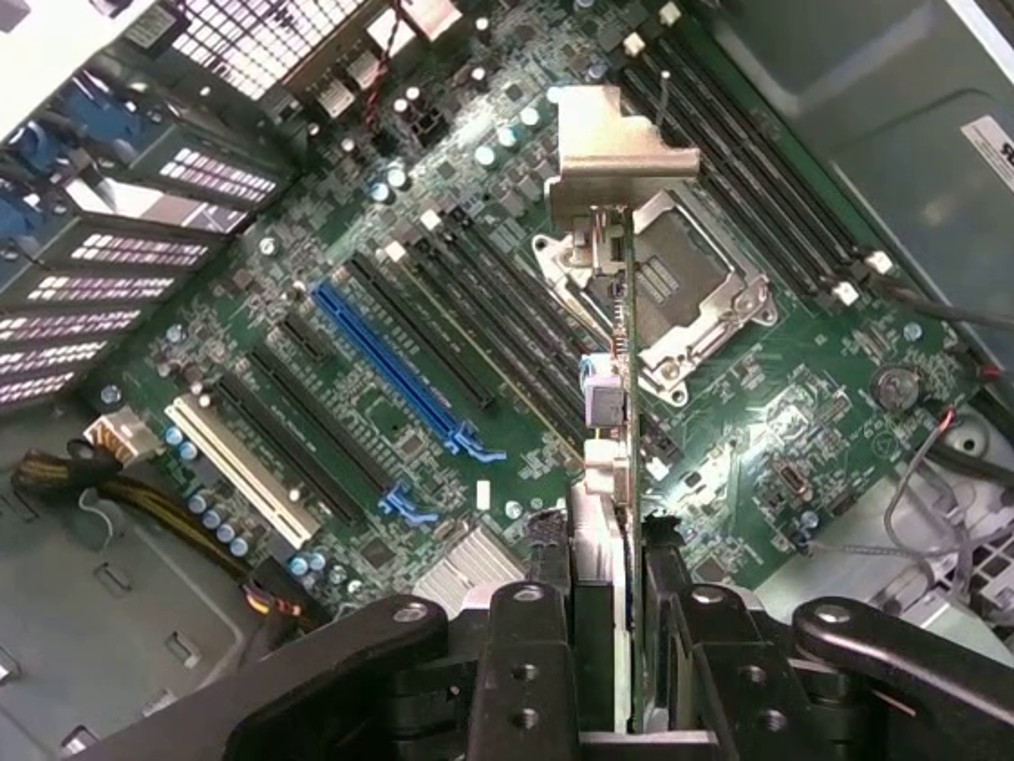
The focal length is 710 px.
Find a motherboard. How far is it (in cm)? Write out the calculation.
Pixel: (366, 400)
Edge pixels: (299, 581), (774, 115)
Size in the image = √((774 - 299)² + (581 - 115)²) = 665 px
Real size ≈ 30.6 cm
Depth = focal length × real size / size in the image = 710 × 30.6 / 665 = 32.7 cm
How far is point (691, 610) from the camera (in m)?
0.111
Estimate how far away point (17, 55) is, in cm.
17.0
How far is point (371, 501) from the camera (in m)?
0.330
